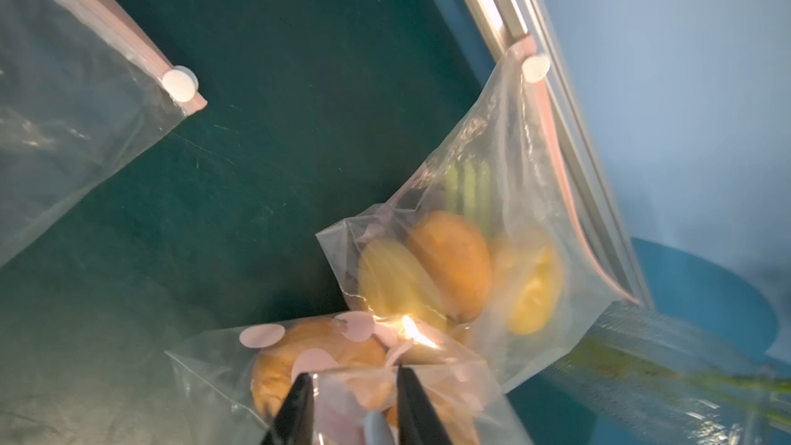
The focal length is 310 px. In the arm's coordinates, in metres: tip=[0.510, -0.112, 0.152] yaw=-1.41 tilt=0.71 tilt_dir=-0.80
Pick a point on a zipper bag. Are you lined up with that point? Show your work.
Zipper bag: pixel (350, 354)
Going straight down, the gripper lands at: (243, 265)
Error right in the picture ≈ 0.031 m
Error up in the picture ≈ -0.028 m
Picture right, in the arm's axes = (cos(yaw), sin(yaw)) = (cos(-1.41), sin(-1.41)) = (0.160, -0.987)
Picture up, in the arm's axes = (-sin(yaw), cos(yaw)) = (0.987, 0.160)
Move = error right · picture right + error up · picture up = 0.031 · (0.160, -0.987) + (-0.028) · (0.987, 0.160) = (-0.023, -0.035) m
New position = tip + move = (0.510, -0.112) + (-0.023, -0.035) = (0.487, -0.147) m
Length of the move = √((-0.023)² + (-0.035)²) = 0.042 m
Lined up (within 0.02 m)? 0.042 ≥ 0.02, so no
